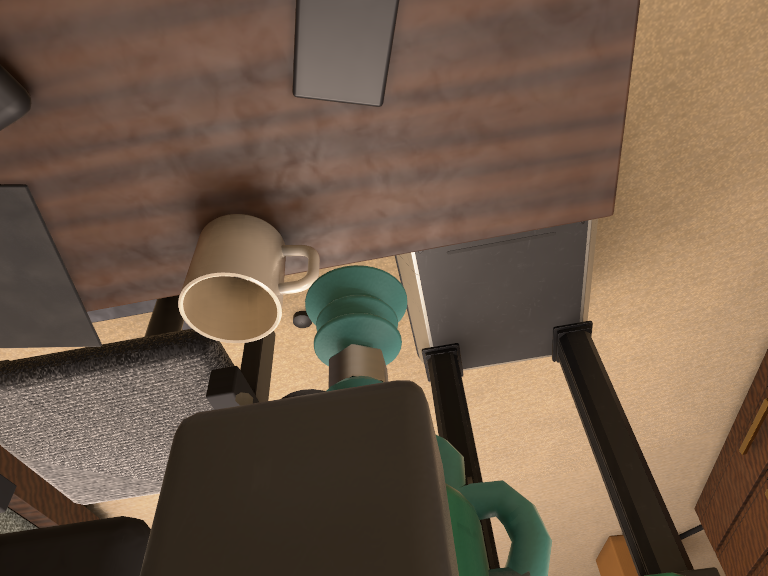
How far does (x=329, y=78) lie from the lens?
439 mm

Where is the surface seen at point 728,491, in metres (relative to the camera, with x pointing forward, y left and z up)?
(2.420, -1.508, -0.891)

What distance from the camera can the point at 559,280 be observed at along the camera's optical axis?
1332 mm

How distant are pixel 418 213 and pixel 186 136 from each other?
0.730 ft

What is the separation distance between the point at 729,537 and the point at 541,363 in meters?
1.416

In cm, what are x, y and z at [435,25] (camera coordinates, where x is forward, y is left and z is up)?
(42.4, -4.0, 20.1)

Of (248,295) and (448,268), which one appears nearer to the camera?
(248,295)

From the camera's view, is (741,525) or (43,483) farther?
(741,525)

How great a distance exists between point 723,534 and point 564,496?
0.708 metres

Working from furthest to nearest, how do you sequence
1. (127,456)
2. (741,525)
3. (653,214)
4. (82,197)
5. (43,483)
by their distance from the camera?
1. (741,525)
2. (43,483)
3. (653,214)
4. (127,456)
5. (82,197)

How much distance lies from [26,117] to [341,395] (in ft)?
1.665

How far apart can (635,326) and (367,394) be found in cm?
197.9

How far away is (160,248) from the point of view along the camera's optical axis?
1.822 ft

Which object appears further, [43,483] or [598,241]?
[43,483]

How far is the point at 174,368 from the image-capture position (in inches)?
39.71

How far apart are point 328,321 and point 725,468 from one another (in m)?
2.846

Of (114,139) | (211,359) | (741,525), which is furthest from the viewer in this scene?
(741,525)

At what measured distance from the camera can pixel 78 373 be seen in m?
1.008

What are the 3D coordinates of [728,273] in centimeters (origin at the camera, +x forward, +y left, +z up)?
(170.5, -106.2, 4.5)

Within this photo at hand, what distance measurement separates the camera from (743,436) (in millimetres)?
2210

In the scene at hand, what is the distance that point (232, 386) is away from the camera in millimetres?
932

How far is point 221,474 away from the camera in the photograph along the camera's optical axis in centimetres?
6.1

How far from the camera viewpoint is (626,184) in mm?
1455
